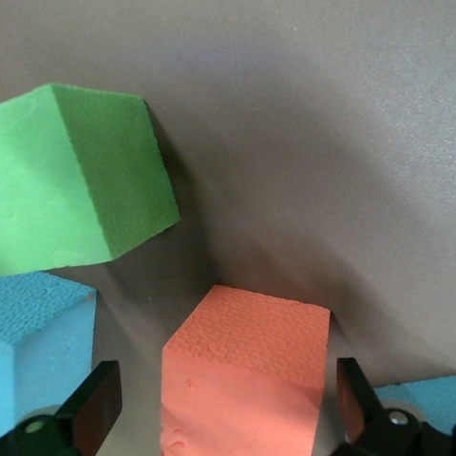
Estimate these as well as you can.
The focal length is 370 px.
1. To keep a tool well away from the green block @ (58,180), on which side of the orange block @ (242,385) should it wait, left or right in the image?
right
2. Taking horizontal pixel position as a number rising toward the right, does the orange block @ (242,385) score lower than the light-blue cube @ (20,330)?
no
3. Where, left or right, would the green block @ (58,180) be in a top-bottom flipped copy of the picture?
left
